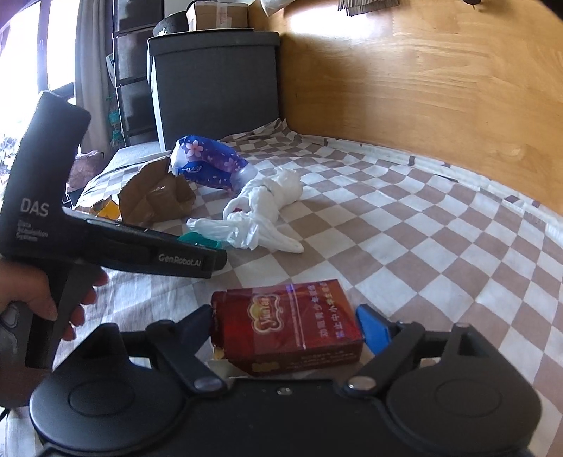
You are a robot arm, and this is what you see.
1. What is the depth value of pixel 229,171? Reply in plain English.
The distance from the camera to pixel 229,171 comes out to 34.5 cm.
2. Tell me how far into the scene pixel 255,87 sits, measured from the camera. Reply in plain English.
The depth of pixel 255,87 is 65.2 cm.
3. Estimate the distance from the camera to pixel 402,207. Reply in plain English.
By my estimate, pixel 402,207 is 30.2 cm from the camera.
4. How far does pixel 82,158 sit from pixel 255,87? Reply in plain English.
A straight line from pixel 255,87 to pixel 82,158 would be 120.8 cm long.
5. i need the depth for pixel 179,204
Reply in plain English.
The distance from the camera to pixel 179,204 comes out to 31.3 cm.
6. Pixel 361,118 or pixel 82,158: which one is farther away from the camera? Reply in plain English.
Given pixel 361,118 and pixel 82,158, the farther one from the lens is pixel 82,158.
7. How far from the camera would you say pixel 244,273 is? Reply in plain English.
Measured from the camera, pixel 244,273 is 21.9 cm away.
